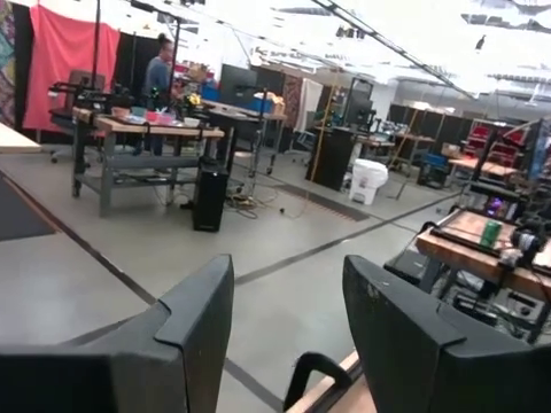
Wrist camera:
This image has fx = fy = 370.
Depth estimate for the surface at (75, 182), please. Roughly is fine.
361 cm
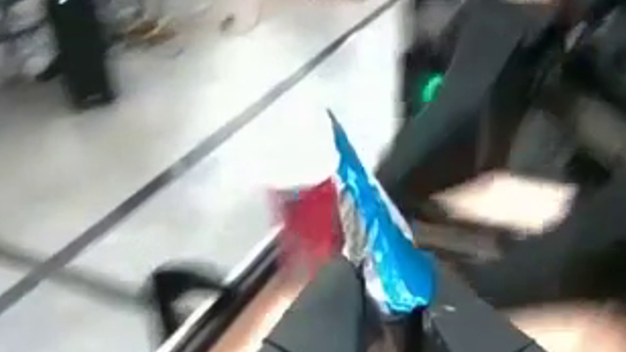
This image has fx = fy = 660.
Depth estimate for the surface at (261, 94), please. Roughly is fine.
337 cm
